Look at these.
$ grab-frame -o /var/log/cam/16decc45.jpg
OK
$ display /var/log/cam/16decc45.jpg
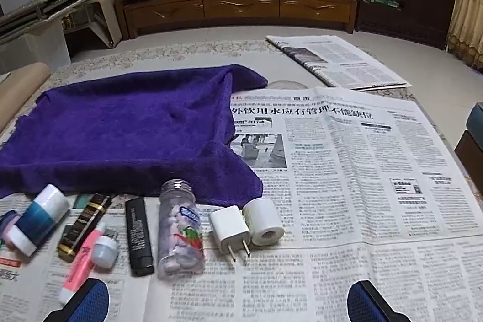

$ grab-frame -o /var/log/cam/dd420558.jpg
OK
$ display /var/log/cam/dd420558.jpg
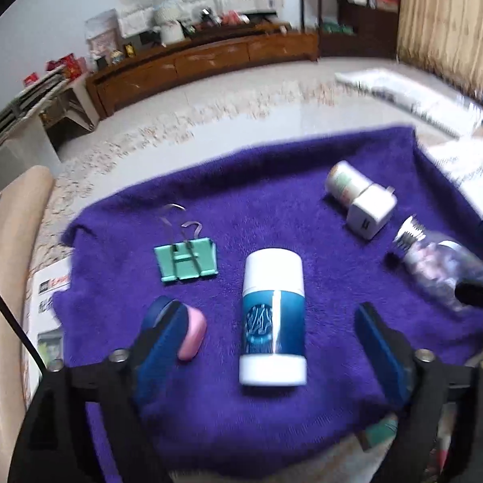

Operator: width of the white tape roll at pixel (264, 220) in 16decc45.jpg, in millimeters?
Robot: Approximately 27 millimeters
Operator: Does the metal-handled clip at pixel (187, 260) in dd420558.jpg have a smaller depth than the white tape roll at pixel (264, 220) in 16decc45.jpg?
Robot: Yes
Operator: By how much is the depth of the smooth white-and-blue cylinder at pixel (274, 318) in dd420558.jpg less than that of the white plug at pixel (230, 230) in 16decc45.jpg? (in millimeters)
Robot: 107 millimeters
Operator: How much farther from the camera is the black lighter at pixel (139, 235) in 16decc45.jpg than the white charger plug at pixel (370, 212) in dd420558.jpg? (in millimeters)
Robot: 77 millimeters
